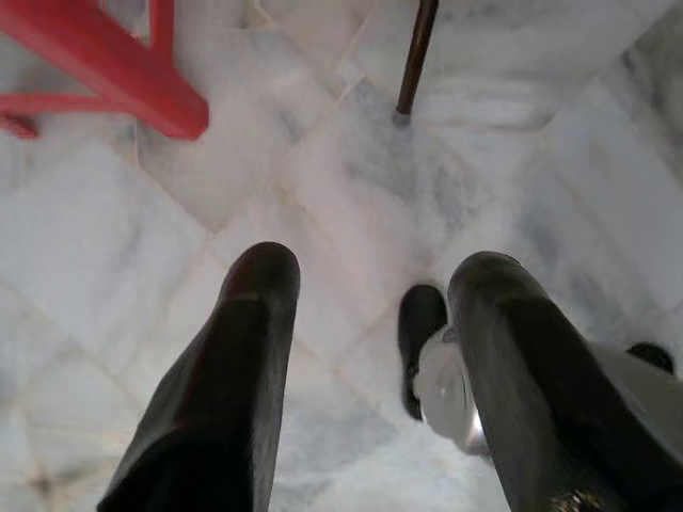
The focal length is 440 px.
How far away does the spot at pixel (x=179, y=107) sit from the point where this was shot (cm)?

58.8 cm

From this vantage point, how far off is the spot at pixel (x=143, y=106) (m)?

0.540 m

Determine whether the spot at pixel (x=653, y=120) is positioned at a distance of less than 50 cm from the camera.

no

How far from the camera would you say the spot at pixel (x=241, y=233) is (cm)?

65.1 cm

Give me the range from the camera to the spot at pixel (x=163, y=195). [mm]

661 mm

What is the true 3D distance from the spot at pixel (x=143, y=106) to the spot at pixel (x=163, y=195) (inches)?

6.2 in

